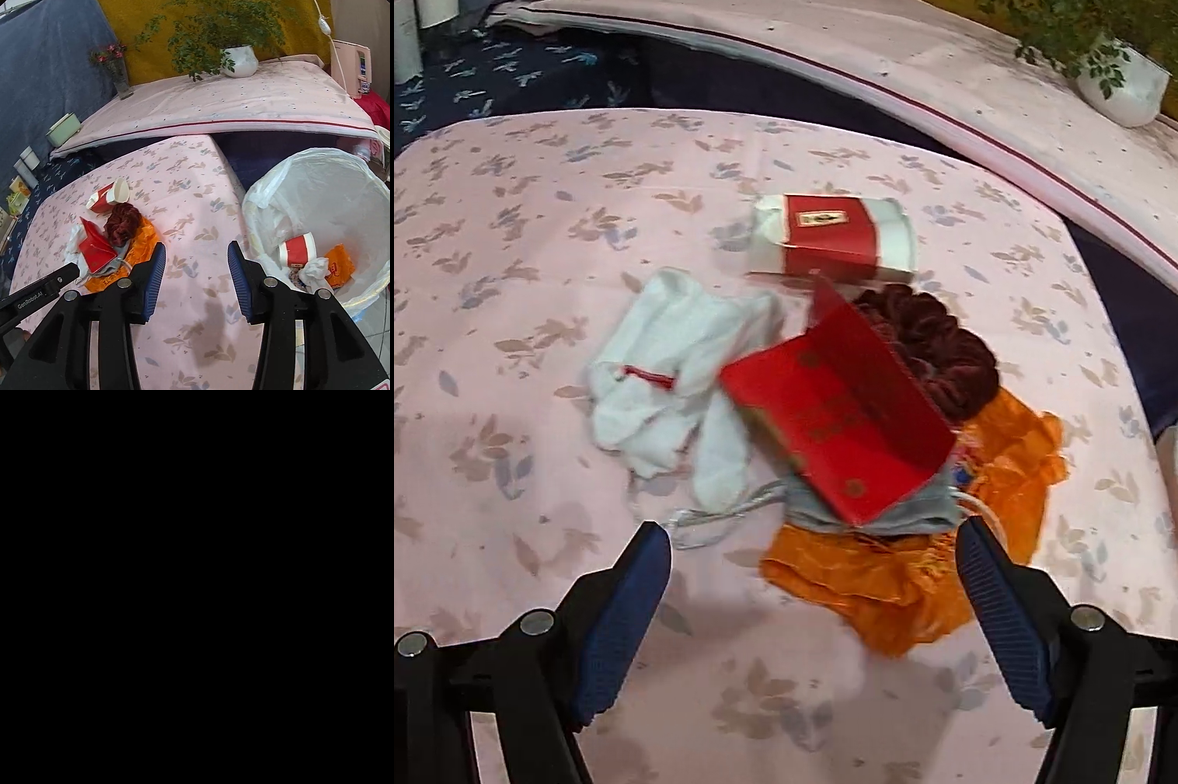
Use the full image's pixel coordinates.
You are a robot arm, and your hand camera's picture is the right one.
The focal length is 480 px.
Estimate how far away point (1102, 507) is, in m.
0.224
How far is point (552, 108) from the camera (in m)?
0.491
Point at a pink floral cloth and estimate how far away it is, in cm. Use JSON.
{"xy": [421, 435], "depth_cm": 17.9}
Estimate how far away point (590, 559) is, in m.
0.172
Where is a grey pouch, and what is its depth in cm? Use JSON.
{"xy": [909, 517], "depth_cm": 17.7}
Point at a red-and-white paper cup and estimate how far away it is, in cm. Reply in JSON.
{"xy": [840, 244], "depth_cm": 23.6}
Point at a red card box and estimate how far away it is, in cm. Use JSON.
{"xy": [848, 420], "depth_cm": 19.4}
